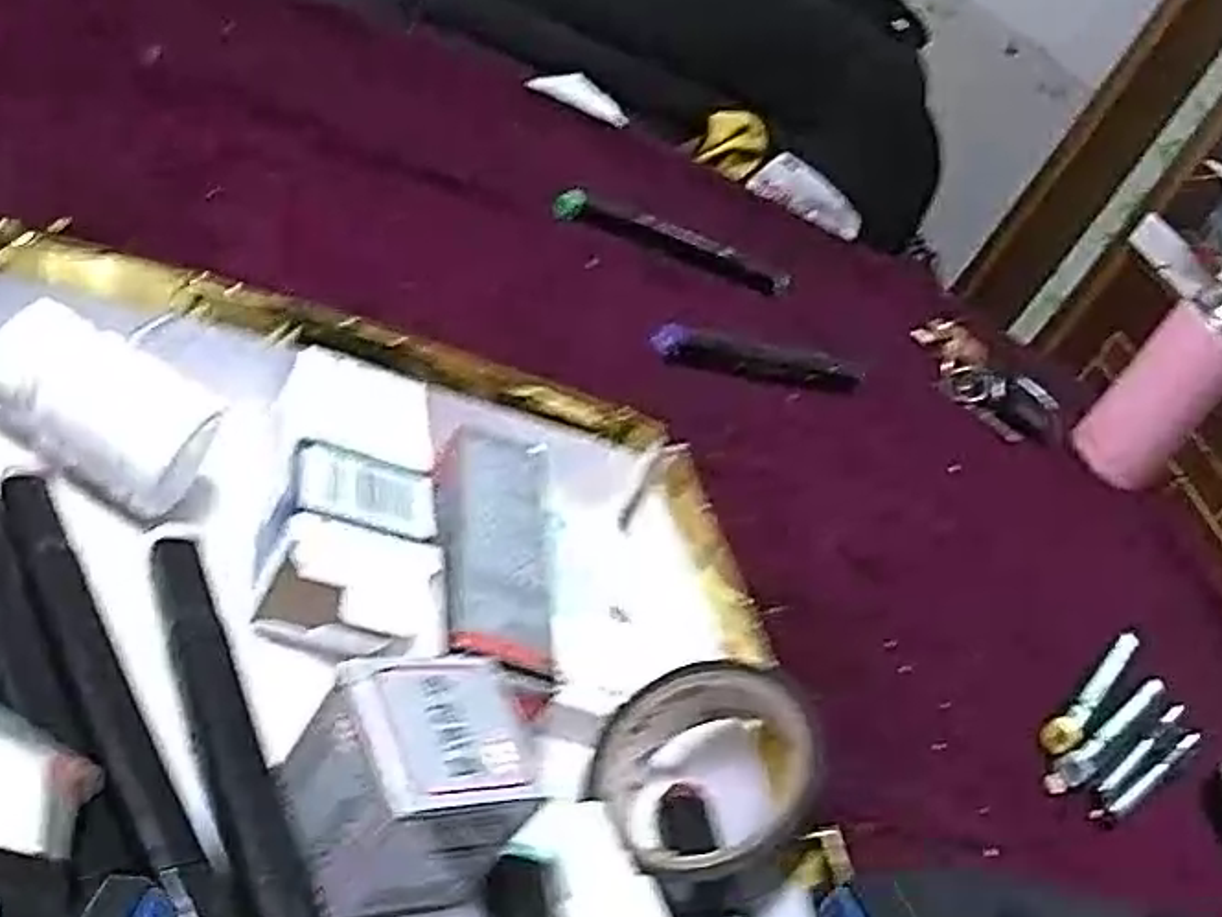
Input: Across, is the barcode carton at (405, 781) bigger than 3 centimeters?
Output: yep
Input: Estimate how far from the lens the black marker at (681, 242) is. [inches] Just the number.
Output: 22.2
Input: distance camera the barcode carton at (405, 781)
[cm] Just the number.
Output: 19.3
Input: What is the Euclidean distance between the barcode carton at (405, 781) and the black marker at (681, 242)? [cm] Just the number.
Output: 44.9
